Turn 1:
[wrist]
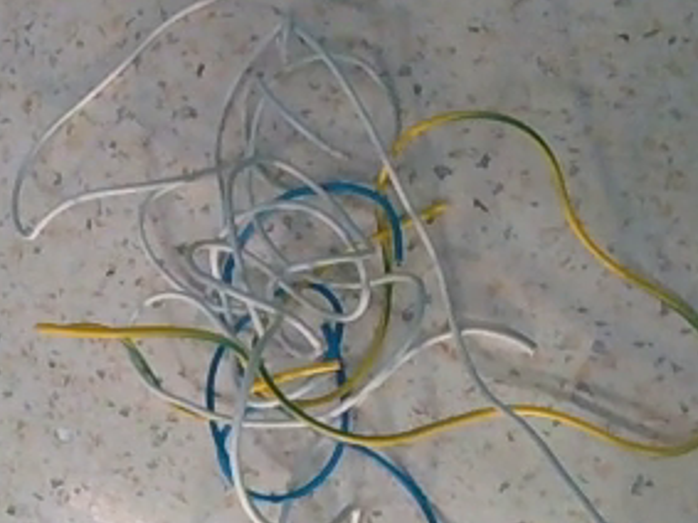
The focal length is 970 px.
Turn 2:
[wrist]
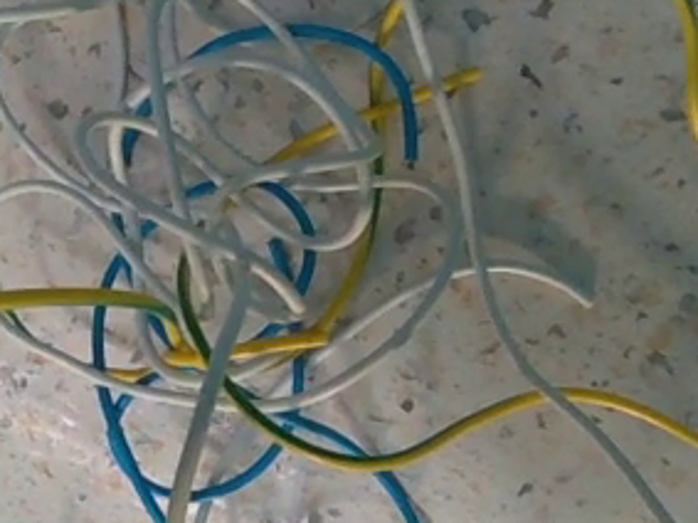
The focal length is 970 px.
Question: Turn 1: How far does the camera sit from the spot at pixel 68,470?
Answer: 25.9 centimetres.

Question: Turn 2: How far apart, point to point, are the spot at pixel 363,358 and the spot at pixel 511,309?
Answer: 2.4 centimetres.

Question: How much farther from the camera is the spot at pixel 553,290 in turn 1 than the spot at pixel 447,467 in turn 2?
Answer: 6.5 centimetres.

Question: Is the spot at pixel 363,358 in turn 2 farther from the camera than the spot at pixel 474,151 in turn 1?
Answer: No.

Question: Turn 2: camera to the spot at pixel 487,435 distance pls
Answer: 15.6 centimetres.

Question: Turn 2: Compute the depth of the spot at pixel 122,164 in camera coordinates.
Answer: 15.9 centimetres.

